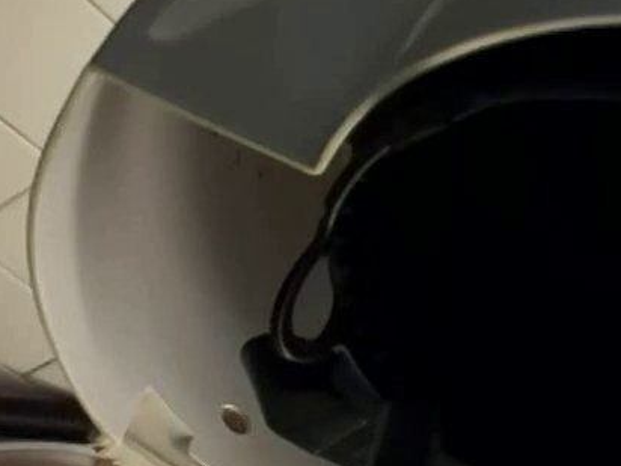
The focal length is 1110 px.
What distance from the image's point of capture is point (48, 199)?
0.27 m

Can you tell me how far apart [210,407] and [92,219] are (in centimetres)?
6.9

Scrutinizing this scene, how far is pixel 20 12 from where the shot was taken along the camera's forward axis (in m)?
0.62

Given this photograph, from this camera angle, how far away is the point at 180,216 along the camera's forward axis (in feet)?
1.01

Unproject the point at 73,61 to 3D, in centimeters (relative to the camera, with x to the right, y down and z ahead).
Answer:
(-12.2, -9.1, 63.4)

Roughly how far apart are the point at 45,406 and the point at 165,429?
0.55m

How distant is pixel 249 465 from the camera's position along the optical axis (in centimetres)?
32.5

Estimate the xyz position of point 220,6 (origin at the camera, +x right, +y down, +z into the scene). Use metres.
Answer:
(-0.017, -0.047, 0.243)

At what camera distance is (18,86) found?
0.66 m

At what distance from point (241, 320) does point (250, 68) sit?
4.40 inches

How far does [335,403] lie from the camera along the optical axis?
26.6 cm

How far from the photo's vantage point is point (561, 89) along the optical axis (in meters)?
0.19

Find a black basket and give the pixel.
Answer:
[615,275]

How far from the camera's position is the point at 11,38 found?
63.3 cm
